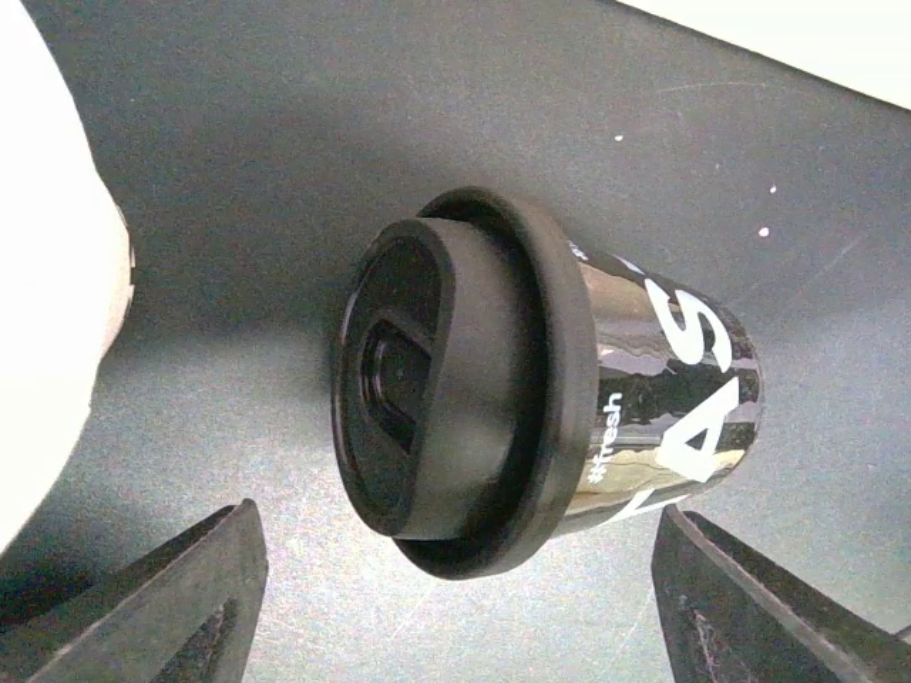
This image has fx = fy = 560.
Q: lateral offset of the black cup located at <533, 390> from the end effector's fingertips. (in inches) 0.5 in right
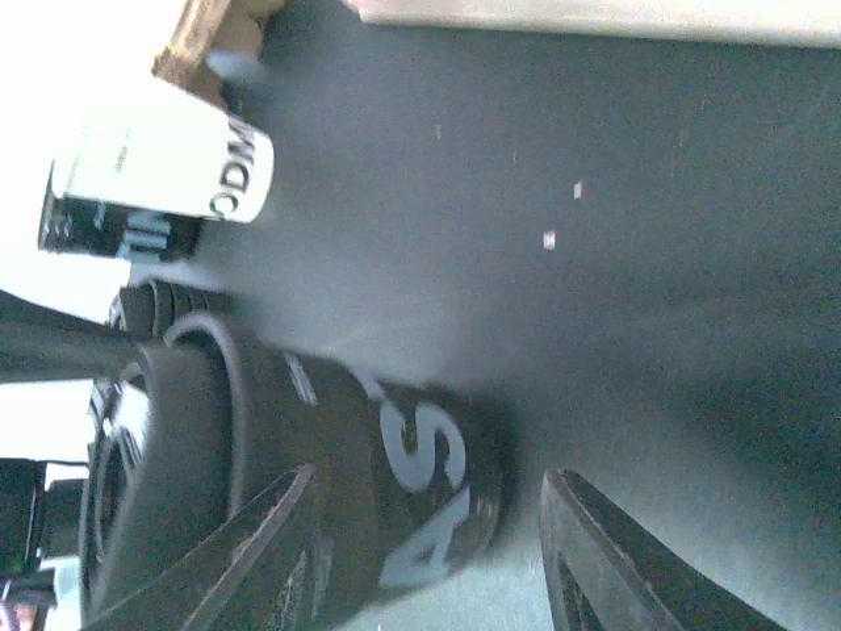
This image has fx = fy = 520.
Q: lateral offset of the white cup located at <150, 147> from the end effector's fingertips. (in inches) 6.1 in left
